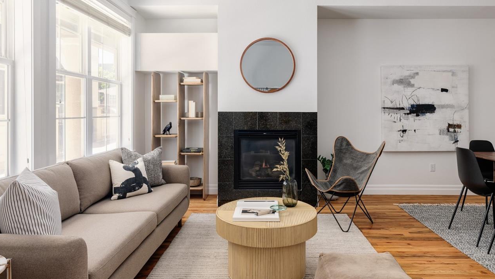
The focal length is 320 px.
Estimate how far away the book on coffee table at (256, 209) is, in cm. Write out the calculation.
Edges: (233, 213), (279, 214)
Real span ≈ 33.4 cm
Span in the image = √((279 - 233)² + (214 - 213)²) = 46 px
Depth = focal length · real span / span in the image = 320 · 33.4 / 46 = 232.3 cm
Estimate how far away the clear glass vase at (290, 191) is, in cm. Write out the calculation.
Edges: (290, 178), (290, 207)
Real span ≈ 22.9 cm
Span in the image = 207 - 178 = 29 px
Depth = focal length · real span / span in the image = 320 · 22.9 / 29 = 252.7 cm
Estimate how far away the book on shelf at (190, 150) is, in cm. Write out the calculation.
Edges: (180, 150), (203, 150)
Real span ≈ 30.3 cm
Span in the image = 203 - 180 = 23 px
Depth = focal length · real span / span in the image = 320 · 30.3 / 23 = 421.6 cm
